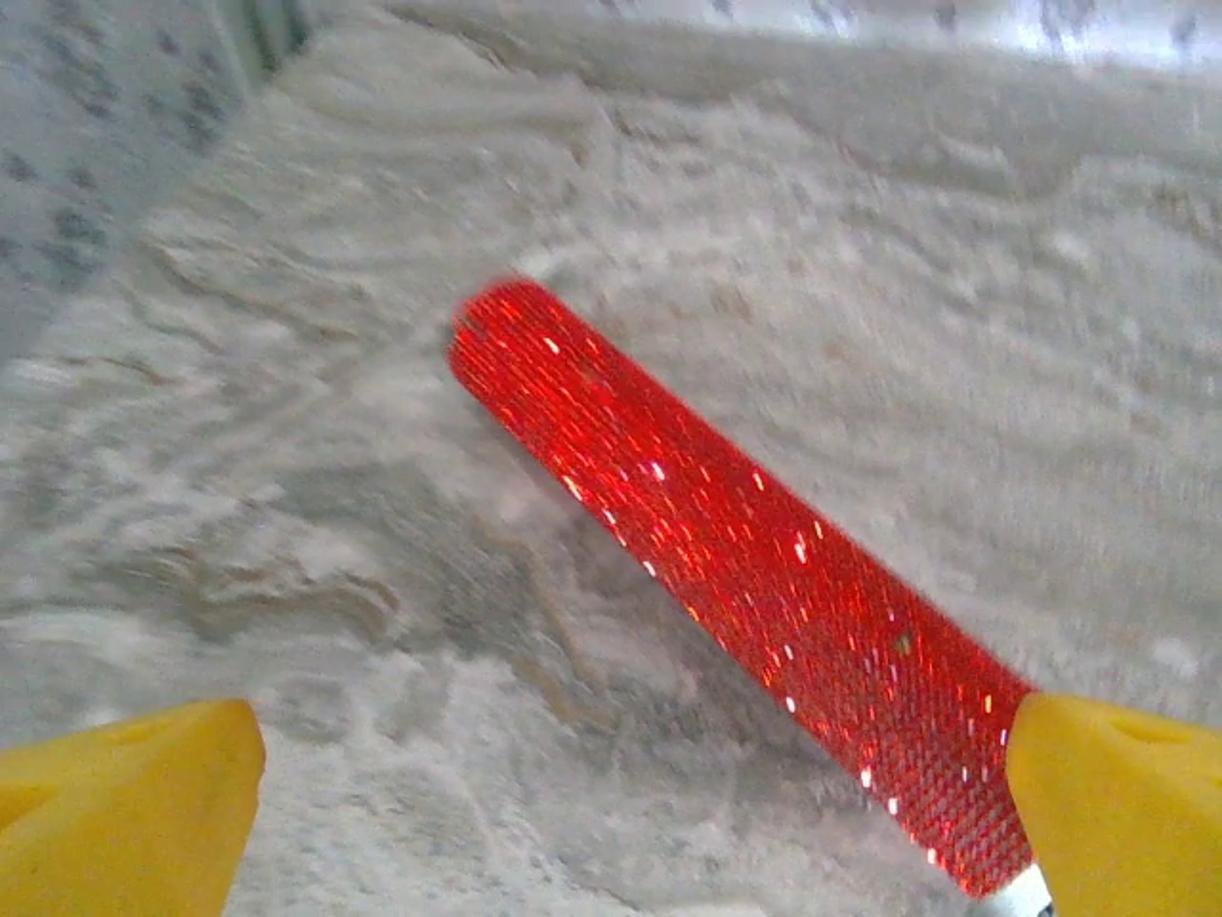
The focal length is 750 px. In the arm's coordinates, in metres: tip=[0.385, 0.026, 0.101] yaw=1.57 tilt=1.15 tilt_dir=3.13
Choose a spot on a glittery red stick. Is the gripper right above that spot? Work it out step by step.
Glittery red stick: at (898, 692)
Spot straight below the gripper: (624, 883)
Offset right in the picture ~ 0.053 m
Offset up in the picture ~ 0.027 m
Picture right, in the arm's axes = (cos(yaw), sin(yaw)) = (cos(1.57), sin(1.57)) = (0.001, 1.000)
Picture up, in the arm's axes = (-sin(yaw), cos(yaw)) = (-1.000, 0.001)
Move = offset right * picture right + offset up * picture up = 0.053 * (0.001, 1.000) + 0.027 * (-1.000, 0.001) = (-0.027, 0.053) m
Target = tip + move = (0.385, 0.026) + (-0.027, 0.053) = (0.358, 0.079) m
Distance to move = sqrt((-0.027)**2 + 0.053**2) = 0.059 m
Lined up (within 0.02 m)? 0.059 >= 0.02, so no
